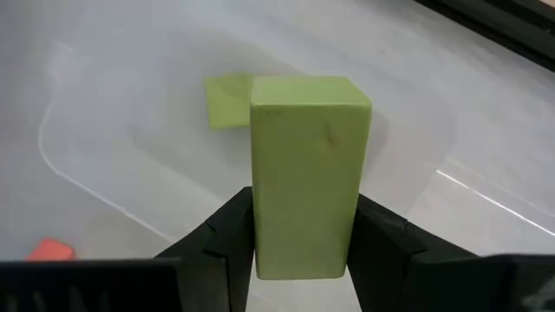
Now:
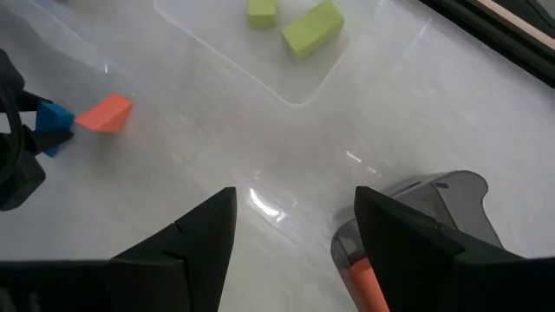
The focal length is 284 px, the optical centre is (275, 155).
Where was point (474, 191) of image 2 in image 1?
out of view
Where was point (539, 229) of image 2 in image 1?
out of view
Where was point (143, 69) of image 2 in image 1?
[81, 202]
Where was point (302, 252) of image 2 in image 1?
out of view
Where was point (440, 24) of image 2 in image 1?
[545, 92]
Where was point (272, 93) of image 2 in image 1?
hidden
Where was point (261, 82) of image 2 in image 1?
hidden
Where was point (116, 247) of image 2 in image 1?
out of view
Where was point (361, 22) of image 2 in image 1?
[402, 103]
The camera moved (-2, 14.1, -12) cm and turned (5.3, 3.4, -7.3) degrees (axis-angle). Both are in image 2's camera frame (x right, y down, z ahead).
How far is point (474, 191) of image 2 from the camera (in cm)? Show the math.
Match in image 1: out of view, so can't triangulate
Estimated depth ≈ 23.6 cm
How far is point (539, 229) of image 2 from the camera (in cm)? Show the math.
Match in image 1: out of view, so can't triangulate
Estimated depth ≈ 29.4 cm
